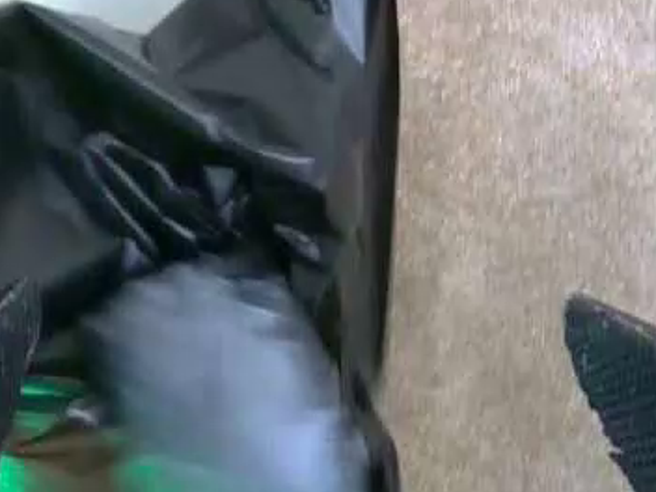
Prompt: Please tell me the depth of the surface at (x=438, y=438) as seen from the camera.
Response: 40.4 cm.

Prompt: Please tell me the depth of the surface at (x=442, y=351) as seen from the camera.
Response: 42.1 cm.

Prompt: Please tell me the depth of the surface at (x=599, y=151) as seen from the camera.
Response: 45.5 cm.

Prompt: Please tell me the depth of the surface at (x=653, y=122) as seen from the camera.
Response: 46.0 cm.

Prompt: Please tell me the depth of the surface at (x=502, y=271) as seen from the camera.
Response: 43.4 cm.

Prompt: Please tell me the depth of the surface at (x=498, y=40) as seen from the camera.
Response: 48.8 cm.

